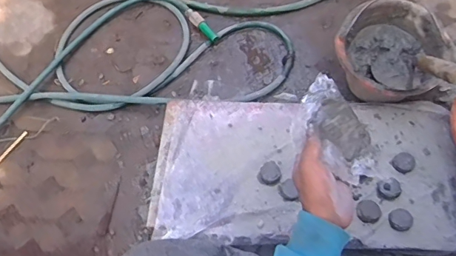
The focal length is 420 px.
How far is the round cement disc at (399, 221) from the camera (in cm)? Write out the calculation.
Opposite edges: (388, 219), (413, 219)
Actual span ≈ 5.0 cm
Apparent span = 413 − 388 = 25 px
Distance from the camera = focal length × actual span ÷ apparent span = 420 × 5.0 ÷ 25 = 84.0 cm
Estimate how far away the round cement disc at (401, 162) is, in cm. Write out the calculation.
Opposite edges: (395, 155), (412, 169)
Actual span ≈ 4.9 cm
Apparent span = √((412 − 395)² + (169 − 155)²) = 22 px
Distance from the camera = focal length × actual span ÷ apparent span = 420 × 4.9 ÷ 22 = 93.5 cm
